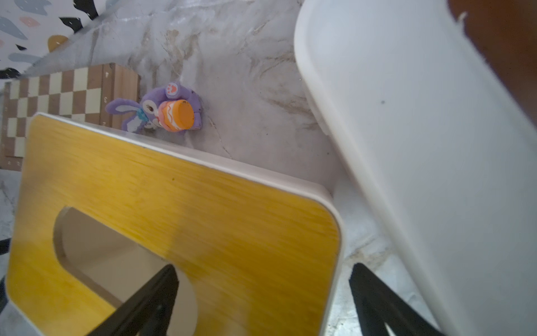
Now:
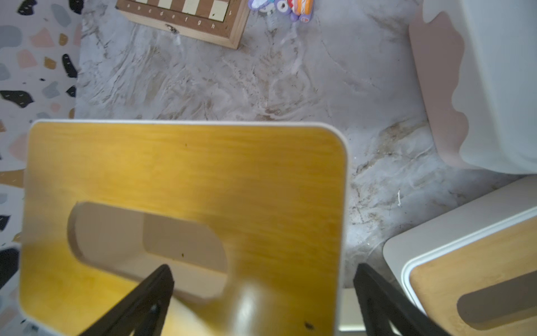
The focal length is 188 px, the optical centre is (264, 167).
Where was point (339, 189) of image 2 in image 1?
moved
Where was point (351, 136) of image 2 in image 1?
hidden
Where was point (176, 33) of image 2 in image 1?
hidden
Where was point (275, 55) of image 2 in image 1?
hidden
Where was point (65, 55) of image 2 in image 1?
out of view
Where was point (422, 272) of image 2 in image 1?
out of view
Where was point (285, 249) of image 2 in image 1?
moved
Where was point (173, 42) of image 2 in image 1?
hidden
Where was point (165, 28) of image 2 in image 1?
hidden
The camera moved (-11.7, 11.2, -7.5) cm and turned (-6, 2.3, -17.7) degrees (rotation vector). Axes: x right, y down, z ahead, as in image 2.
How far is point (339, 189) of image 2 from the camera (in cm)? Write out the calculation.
Match in image 1: it moved, so can't triangulate
Depth ~ 7.2 cm
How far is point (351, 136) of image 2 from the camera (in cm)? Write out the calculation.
Match in image 1: hidden, so can't triangulate
Depth ~ 24.6 cm
